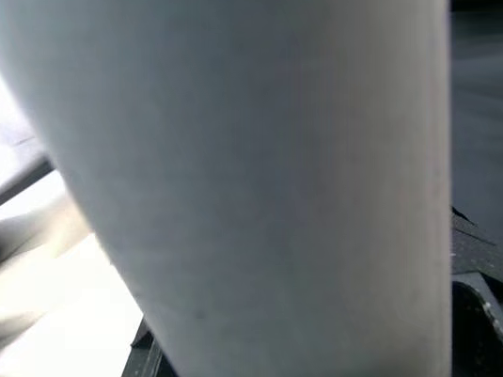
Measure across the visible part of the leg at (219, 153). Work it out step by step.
Actual size ≈ 6.1 cm
Endpoints: (49, 153), (448, 153)
Apparent size = 448 − 49 = 399 px
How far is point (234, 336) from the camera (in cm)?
6.1
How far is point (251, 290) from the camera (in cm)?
5.7
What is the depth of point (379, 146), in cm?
5.2
